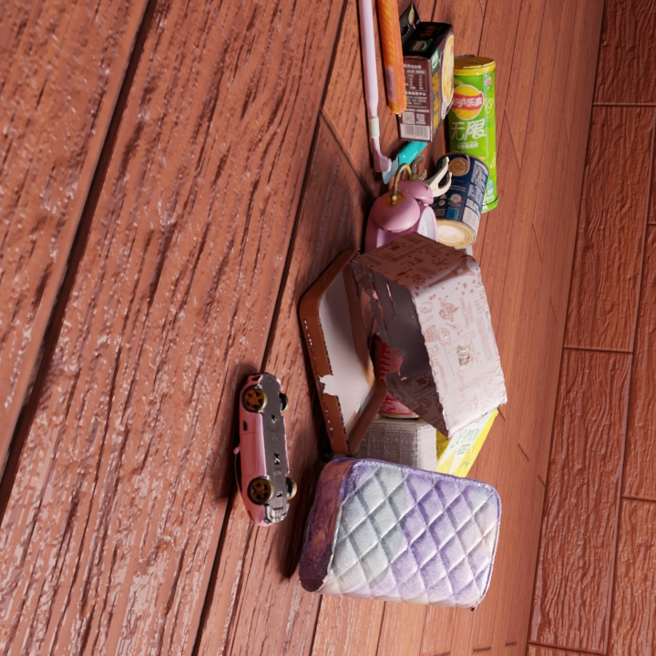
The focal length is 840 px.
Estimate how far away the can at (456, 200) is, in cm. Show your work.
Edges: (466, 154), (449, 246)
Actual span across the view ≈ 12.7 cm
Span in pixels = √((466 - 449)² + (246 - 154)²) = 94 px
Depth = focal length × actual span / span in pixels = 840 × 12.7 / 94 = 113.5 cm
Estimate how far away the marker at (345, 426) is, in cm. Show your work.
Edges: (336, 395), (336, 455)
Actual span across the view ≈ 6.3 cm
Span in pixels = 455 - 395 = 60 px
Depth = focal length × actual span / span in pixels = 840 × 6.3 / 60 = 88.2 cm
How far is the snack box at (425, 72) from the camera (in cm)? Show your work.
Edges: (414, 5), (410, 141)
Actual span across the view ≈ 16.2 cm
Span in pixels = √((414 - 410)² + (141 - 5)²) = 136 px
Depth = focal length × actual span / span in pixels = 840 × 16.2 / 136 = 100.1 cm
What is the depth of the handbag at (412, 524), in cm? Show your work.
Edges: (307, 521), (498, 542)
Actual span across the view ≈ 19.2 cm
Span in pixels = √((498 - 307)² + (542 - 521)²) = 192 px
Depth = focal length × actual span / span in pixels = 840 × 19.2 / 192 = 84.0 cm
